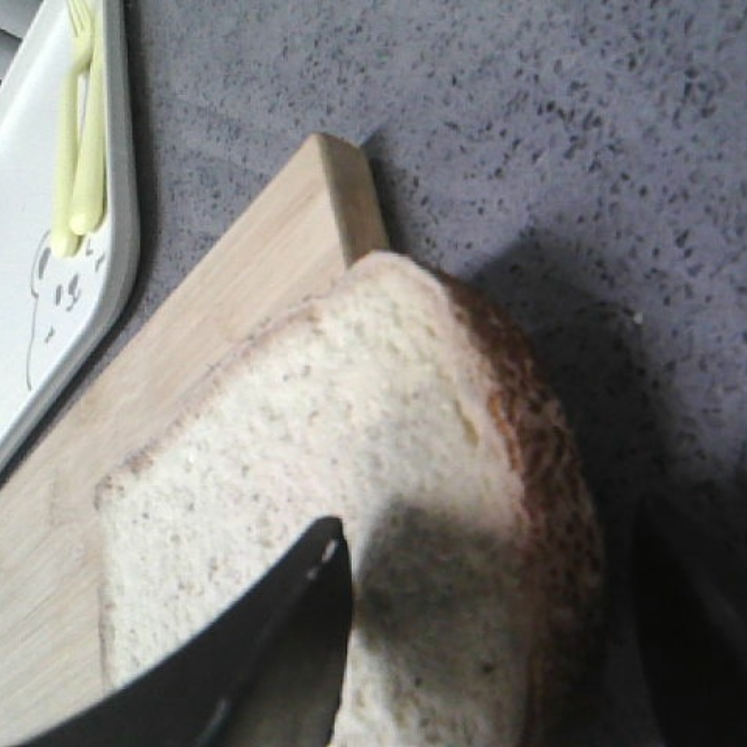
If the jaws kept going straight ahead, would they pass within 4 centimetres of the bread? Write 1 for yes and 0 for no.
Answer:
1
Where is the white tray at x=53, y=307 left-right relative to the gripper fingers, and how far? No need to be exact. Write numbers in words.
Answer:
twenty-one centimetres to the left
Guess how far the white tray is from the lens. No need to be exact. Write numbers in words.
Answer:
thirty-seven centimetres
how far away is the bread from the camera in this shot
No need to be exact. Write numbers in words.
Answer:
thirteen centimetres
